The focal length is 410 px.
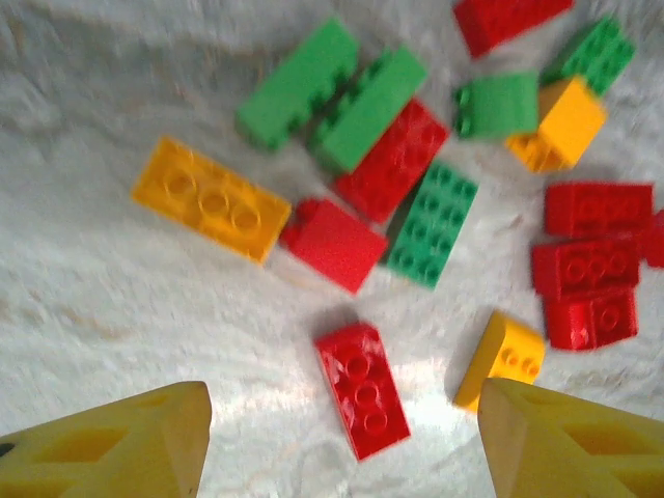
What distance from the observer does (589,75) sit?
23.6 cm

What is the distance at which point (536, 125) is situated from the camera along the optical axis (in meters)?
0.215

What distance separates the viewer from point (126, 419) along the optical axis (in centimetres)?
7.1

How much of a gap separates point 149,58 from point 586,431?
217 millimetres

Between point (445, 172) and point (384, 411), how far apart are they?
130 millimetres

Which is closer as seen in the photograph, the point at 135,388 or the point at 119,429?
the point at 119,429

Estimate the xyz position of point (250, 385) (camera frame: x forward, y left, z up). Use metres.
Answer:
(0.214, 0.045, -0.071)

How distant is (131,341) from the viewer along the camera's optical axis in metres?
0.196

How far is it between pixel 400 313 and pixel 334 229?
7.6cm

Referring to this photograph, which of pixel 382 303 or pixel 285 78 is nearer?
pixel 285 78

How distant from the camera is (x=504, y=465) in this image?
0.260 ft

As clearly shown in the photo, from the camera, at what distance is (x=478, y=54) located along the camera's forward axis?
0.231 meters

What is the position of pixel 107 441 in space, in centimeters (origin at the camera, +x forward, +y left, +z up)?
(7.0, 4.0, -3.4)

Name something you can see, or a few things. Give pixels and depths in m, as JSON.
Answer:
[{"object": "orange brick", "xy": [500, 359], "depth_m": 0.234}, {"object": "red three-stud brick", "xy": [362, 389], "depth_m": 0.210}]

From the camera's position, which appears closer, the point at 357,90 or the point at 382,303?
the point at 357,90

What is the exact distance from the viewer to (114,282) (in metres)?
0.193

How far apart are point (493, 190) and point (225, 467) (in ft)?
0.714

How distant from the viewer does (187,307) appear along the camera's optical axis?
0.203m
